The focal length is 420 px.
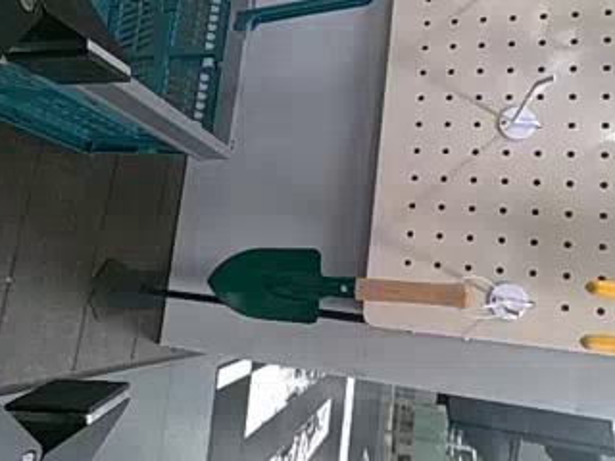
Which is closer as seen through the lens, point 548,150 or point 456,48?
point 548,150

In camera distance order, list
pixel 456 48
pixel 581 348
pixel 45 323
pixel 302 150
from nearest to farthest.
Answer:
pixel 581 348 < pixel 45 323 < pixel 456 48 < pixel 302 150

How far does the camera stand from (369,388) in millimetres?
2435

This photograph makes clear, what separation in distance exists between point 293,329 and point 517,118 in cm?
32.2

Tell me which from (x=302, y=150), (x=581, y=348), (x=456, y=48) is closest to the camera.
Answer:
(x=581, y=348)

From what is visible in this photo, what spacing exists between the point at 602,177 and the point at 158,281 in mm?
493

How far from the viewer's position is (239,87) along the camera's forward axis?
360 mm

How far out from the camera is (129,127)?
0.343 meters

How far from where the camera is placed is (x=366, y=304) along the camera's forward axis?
0.411m

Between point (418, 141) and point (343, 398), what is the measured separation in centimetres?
235.0

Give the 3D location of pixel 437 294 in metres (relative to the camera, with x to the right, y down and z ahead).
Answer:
(0.099, 0.049, 0.310)

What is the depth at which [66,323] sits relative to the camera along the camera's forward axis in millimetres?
399

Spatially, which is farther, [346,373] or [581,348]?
[346,373]

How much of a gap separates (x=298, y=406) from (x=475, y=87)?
2497 millimetres

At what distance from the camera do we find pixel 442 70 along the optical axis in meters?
0.427

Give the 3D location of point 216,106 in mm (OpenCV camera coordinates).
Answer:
(-77, -106, 361)

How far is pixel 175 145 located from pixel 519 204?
0.311 metres

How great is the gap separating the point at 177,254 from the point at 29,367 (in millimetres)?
205

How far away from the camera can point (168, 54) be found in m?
0.387

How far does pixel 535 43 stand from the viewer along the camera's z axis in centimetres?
40.2

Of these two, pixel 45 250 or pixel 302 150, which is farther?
pixel 302 150

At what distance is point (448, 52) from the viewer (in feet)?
1.403

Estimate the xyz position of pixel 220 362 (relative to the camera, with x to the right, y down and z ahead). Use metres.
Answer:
(-0.444, 0.676, 2.150)
